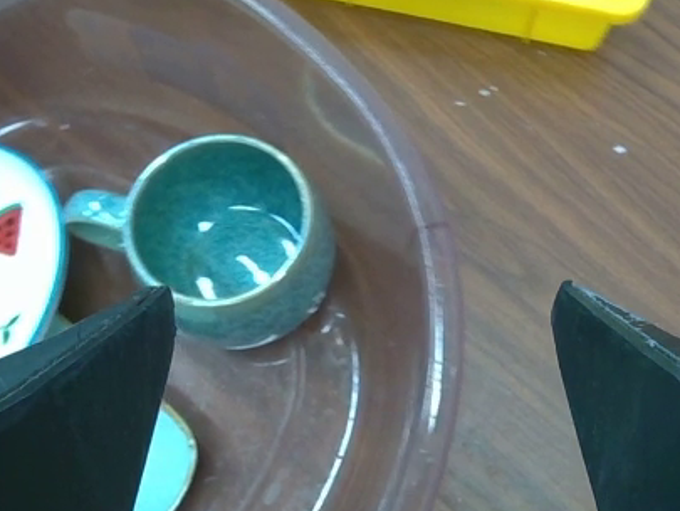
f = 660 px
What's the range from the camera to the spot at 214,232? Report lengths in mm. A rough figure will do.
399
What's the range from the camera to the spot at 643,226? Report lengths in mm. A rough figure will do.
402
What's the range from the camera to the spot at 596,283? Report lengths in mm. A rough figure will do.
392
What's the range from the camera to the spot at 585,306? Report lengths in mm. A rough figure will do.
128
